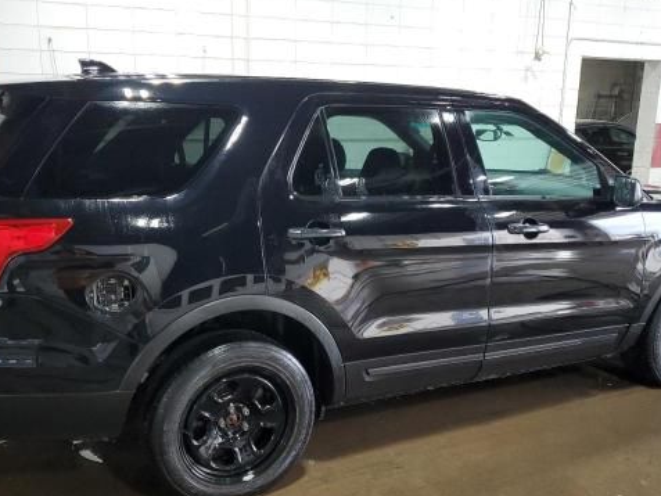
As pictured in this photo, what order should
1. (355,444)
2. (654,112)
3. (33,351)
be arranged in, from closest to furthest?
(33,351) → (355,444) → (654,112)

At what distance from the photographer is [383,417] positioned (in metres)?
3.65

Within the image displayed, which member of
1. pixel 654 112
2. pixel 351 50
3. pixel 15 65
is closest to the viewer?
pixel 15 65

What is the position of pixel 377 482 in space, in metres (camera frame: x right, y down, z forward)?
(0.20, 1.01, 3.00)

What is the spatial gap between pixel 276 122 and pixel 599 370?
2745 millimetres

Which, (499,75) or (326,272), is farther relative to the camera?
(499,75)

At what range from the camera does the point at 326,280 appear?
280 centimetres

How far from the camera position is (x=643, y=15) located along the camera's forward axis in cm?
893

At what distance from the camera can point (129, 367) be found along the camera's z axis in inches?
97.6

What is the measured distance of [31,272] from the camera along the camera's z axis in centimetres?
233

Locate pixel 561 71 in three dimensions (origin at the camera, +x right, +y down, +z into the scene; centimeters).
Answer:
(273, -208, 847)

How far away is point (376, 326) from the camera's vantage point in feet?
9.79

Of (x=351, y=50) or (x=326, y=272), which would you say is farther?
(x=351, y=50)

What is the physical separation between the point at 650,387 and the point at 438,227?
199cm

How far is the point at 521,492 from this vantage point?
9.69ft

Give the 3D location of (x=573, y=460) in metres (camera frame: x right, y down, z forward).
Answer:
(1.12, 0.99, 3.24)

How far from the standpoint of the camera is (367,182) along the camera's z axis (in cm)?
301

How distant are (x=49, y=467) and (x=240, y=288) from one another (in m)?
1.27

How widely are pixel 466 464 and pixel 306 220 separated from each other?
4.50ft

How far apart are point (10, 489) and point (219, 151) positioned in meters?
1.65

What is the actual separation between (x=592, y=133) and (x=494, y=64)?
395 cm

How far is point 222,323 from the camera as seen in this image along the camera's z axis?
2.78m

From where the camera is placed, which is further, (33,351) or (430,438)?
(430,438)
